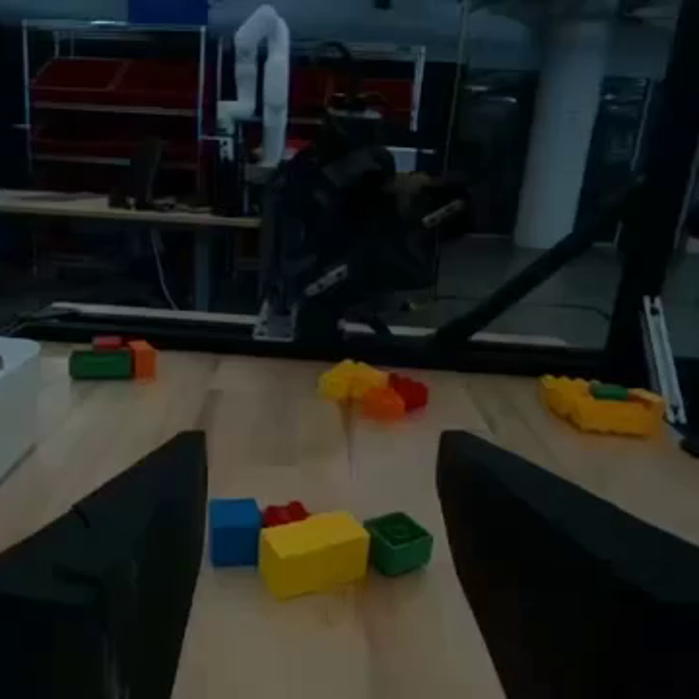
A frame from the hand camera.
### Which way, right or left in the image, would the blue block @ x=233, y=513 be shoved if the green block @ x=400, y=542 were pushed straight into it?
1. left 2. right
1. left

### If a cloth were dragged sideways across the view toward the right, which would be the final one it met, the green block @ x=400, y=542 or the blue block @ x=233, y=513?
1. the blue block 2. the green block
2. the green block

